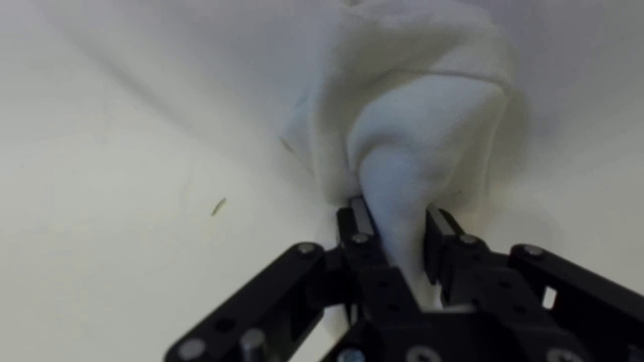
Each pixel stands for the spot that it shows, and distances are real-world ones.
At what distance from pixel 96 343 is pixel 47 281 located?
0.172 ft

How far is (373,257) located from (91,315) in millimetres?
200

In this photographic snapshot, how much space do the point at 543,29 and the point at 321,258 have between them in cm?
13.4

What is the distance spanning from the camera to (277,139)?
0.177m

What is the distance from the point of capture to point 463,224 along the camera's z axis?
0.192 meters

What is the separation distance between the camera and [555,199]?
0.616 ft

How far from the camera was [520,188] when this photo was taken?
18.6 cm

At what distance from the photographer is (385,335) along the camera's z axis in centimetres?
7.9

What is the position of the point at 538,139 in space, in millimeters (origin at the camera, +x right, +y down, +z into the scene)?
(102, -20, 175)

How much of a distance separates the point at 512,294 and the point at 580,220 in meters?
0.130

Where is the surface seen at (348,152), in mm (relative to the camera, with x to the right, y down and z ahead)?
(11, -12, 156)

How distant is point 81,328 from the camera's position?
0.757 feet

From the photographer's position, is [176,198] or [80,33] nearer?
[80,33]

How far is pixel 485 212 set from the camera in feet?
0.630

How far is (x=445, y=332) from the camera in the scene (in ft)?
0.276

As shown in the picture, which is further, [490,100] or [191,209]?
[191,209]

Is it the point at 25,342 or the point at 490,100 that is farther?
the point at 25,342

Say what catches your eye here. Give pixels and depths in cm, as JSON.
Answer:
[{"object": "towel", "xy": [428, 115], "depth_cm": 13.8}]
